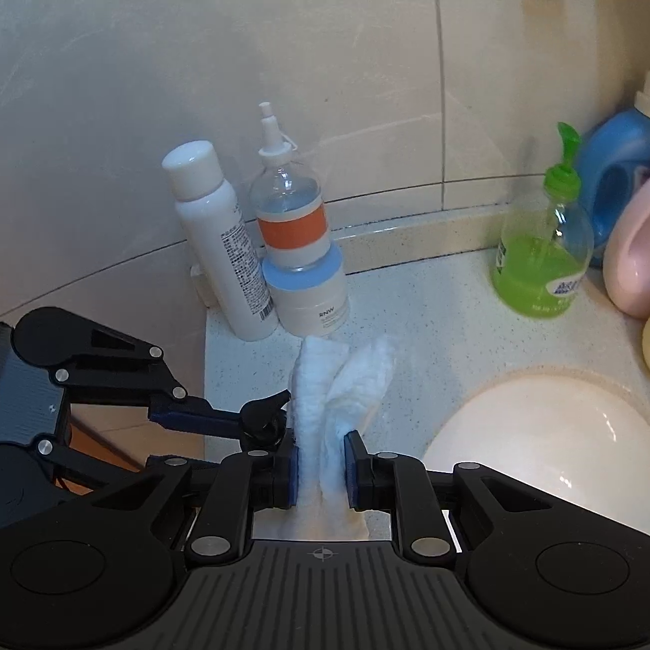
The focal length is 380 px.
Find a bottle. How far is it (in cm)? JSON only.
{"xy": [206, 204], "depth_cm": 21.7}
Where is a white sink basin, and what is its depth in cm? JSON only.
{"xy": [562, 434], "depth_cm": 28.0}
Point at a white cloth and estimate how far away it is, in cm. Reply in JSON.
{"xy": [337, 387], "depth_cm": 13.4}
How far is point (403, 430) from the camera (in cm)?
26.3
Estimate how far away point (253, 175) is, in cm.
27.6
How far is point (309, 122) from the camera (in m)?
0.248
